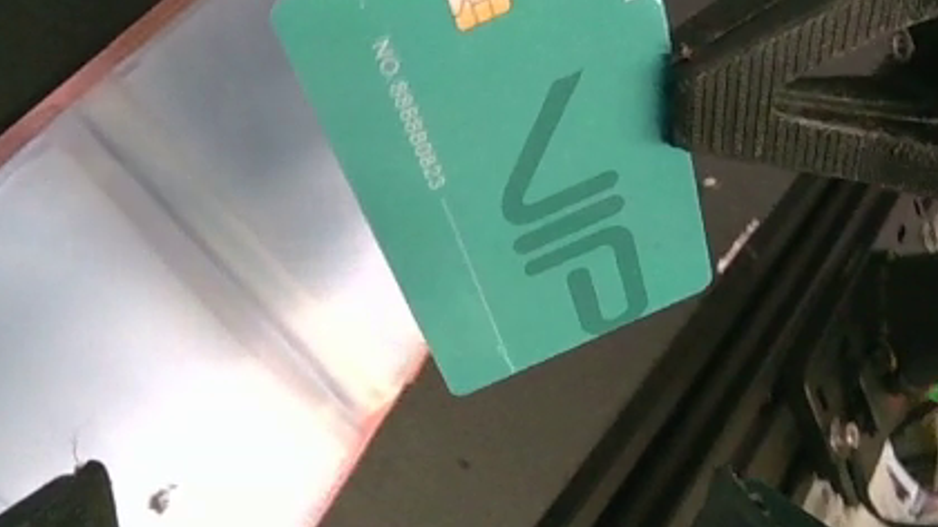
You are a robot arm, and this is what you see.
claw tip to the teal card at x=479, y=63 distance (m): 0.064
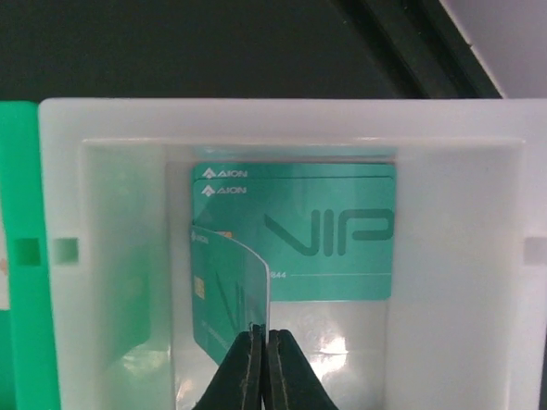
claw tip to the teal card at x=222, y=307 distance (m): 0.040
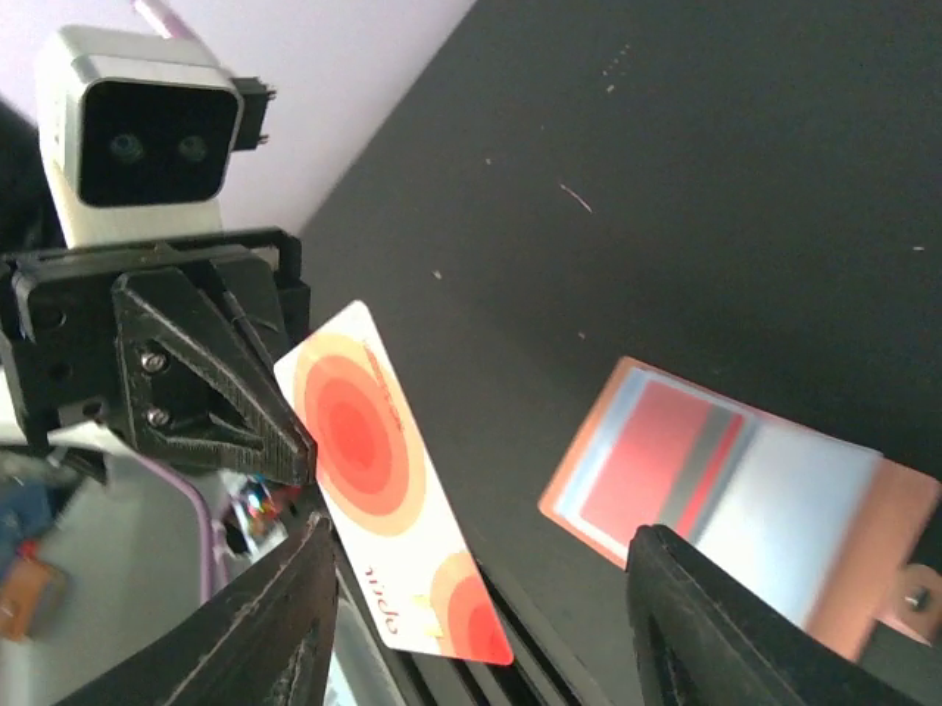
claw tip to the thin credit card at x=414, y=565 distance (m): 0.047
